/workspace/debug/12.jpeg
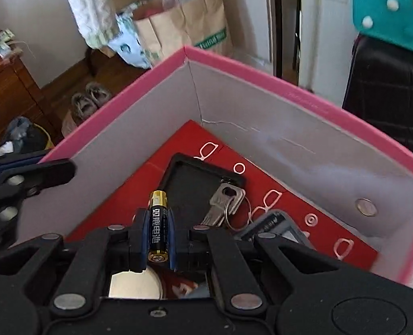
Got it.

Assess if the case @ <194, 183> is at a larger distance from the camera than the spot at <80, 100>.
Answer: no
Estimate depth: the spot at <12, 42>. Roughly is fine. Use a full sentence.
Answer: The photo places the spot at <12, 42> at a depth of 32 in.
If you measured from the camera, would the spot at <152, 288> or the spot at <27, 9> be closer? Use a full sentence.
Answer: Out of the spot at <152, 288> and the spot at <27, 9>, closest to the camera is the spot at <152, 288>.
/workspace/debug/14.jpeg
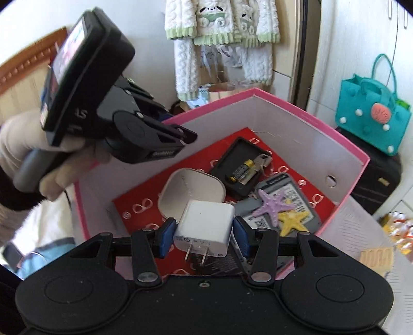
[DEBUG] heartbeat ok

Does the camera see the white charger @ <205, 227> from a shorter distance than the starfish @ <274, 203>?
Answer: yes
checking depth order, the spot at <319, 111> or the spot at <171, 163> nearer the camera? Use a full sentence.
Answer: Between the spot at <319, 111> and the spot at <171, 163>, the one more in the foreground is the spot at <171, 163>.
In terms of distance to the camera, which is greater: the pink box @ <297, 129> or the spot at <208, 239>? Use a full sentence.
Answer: For the pink box @ <297, 129> versus the spot at <208, 239>, the deeper object is the pink box @ <297, 129>.
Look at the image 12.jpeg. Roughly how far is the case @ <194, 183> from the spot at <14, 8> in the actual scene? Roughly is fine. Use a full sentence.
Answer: The vector from the case @ <194, 183> to the spot at <14, 8> has a length of 52 in.
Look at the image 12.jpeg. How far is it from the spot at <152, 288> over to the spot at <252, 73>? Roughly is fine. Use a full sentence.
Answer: The Euclidean distance from the spot at <152, 288> to the spot at <252, 73> measures 6 in.
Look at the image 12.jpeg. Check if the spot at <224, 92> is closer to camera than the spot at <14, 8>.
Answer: yes
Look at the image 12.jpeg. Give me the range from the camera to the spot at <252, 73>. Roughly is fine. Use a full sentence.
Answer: Measured from the camera, the spot at <252, 73> is 8 in away.
